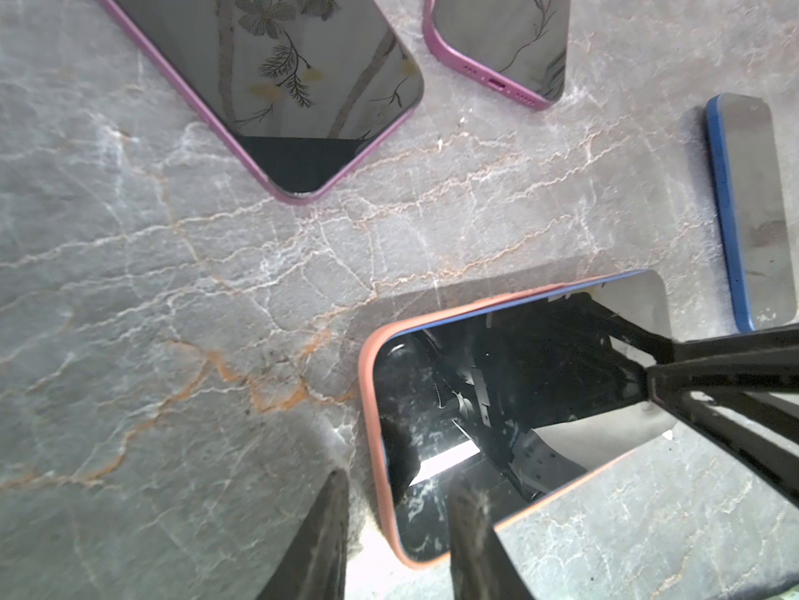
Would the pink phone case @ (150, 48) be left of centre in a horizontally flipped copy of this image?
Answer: no
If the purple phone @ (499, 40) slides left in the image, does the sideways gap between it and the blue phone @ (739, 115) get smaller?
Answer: no
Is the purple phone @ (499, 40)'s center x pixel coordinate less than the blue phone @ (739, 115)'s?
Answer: yes
